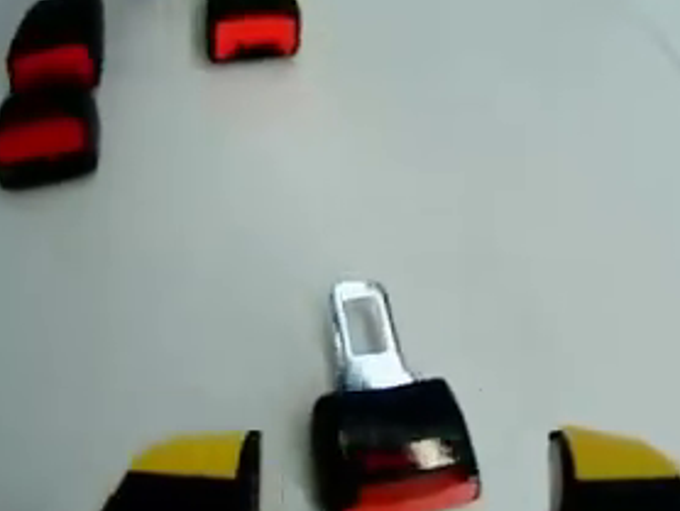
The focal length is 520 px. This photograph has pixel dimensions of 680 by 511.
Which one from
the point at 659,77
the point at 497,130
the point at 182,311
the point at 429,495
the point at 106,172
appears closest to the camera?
the point at 429,495

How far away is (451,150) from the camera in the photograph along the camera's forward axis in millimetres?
253

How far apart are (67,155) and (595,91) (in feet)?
1.020

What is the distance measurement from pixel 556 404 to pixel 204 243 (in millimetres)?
161

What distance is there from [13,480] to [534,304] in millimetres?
227

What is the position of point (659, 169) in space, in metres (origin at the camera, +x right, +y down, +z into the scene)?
(0.197, -0.050, 0.273)

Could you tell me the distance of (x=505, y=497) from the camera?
0.575ft

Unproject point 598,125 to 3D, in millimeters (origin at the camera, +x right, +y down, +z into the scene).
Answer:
(158, -78, 283)

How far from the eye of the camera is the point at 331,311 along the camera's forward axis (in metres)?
0.202

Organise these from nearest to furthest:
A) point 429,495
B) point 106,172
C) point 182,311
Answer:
point 429,495 < point 182,311 < point 106,172

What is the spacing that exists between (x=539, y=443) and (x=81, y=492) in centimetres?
17.4

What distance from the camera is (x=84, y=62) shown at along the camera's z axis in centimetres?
21.8

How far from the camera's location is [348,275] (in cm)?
21.3

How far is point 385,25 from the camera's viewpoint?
29.7 cm

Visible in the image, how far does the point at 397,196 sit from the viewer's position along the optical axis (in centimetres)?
23.5

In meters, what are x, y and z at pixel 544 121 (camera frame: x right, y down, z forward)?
(0.118, -0.077, 0.276)

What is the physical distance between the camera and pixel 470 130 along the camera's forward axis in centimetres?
26.2

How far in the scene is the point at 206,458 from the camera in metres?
0.095

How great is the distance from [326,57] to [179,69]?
82mm

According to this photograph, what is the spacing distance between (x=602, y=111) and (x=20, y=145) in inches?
12.81

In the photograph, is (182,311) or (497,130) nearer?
(182,311)

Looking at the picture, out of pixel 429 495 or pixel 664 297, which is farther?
pixel 664 297

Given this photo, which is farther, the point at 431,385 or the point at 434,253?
the point at 434,253
